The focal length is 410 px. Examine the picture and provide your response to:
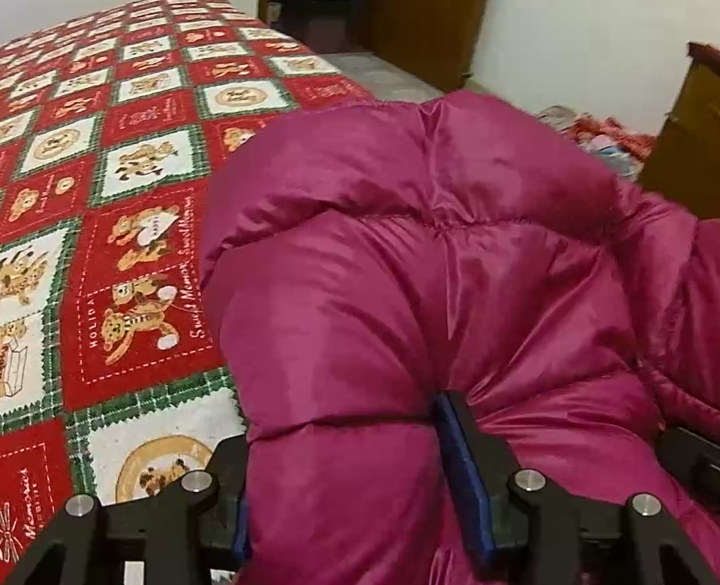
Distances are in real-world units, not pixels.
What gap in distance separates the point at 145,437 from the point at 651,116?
1769mm

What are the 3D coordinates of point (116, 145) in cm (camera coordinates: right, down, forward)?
(-22.1, -13.4, 30.7)

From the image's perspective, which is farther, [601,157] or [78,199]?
[601,157]

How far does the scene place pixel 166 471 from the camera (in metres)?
0.152

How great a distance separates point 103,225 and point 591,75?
182.1 cm

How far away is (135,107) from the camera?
35.5cm

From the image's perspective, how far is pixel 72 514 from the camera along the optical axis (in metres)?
0.060

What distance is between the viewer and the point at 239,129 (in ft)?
1.092

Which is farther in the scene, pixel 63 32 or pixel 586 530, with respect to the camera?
pixel 63 32

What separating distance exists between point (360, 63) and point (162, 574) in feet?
8.699

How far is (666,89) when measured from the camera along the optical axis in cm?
107.8

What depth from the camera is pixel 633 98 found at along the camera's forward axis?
1.218 meters

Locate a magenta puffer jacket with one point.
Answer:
(422, 304)

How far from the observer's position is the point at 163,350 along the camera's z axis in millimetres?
191

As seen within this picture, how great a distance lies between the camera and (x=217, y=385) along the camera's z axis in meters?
0.185

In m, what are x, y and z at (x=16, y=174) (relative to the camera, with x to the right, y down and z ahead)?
(-0.322, -0.112, 0.271)

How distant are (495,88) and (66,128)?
2017mm

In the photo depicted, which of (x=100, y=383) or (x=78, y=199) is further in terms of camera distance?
(x=78, y=199)
